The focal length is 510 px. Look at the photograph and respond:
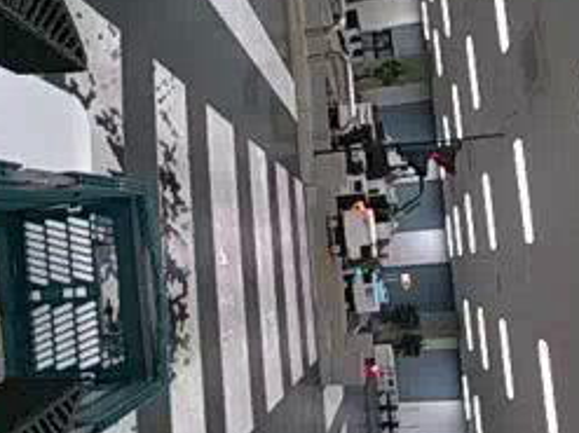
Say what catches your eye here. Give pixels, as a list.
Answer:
- basket [155, 286]

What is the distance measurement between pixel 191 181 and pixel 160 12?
37.14 inches

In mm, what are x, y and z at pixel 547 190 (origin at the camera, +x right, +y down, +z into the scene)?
(2663, -267, 5295)

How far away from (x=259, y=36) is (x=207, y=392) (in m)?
3.47

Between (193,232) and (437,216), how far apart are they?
1247.5cm

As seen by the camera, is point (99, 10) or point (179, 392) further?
point (179, 392)

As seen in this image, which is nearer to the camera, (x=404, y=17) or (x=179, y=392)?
(x=179, y=392)

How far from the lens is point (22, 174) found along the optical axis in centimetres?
34.8

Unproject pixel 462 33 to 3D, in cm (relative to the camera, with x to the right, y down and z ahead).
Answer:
(309.8, -327.8, 917.9)

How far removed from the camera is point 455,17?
9675 mm

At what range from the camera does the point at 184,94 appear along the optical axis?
2988 millimetres

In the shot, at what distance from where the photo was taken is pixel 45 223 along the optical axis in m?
0.53

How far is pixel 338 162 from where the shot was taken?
688.0 cm

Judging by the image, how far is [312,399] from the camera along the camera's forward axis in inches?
228.71

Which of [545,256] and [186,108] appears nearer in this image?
[186,108]

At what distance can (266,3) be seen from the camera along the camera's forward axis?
17.856ft

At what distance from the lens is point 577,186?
173.21 inches

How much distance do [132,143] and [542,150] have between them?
448.4 cm
